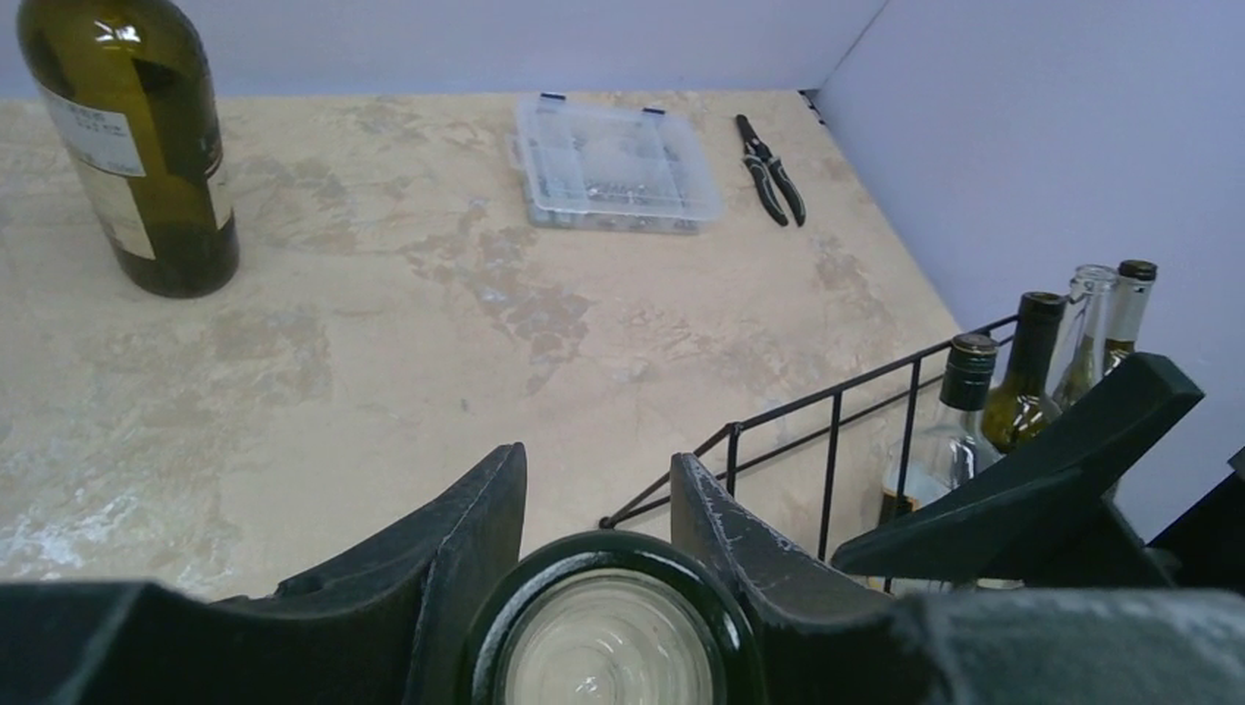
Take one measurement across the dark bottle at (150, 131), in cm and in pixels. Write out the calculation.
Actual span ~ 7.9 cm
Edge pixels: (75, 165), (213, 103)
Span in the image = sqrt((213 - 75)**2 + (165 - 103)**2) = 151 px
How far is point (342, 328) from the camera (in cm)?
48.6
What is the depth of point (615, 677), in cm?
8.7
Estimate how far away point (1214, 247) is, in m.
0.625
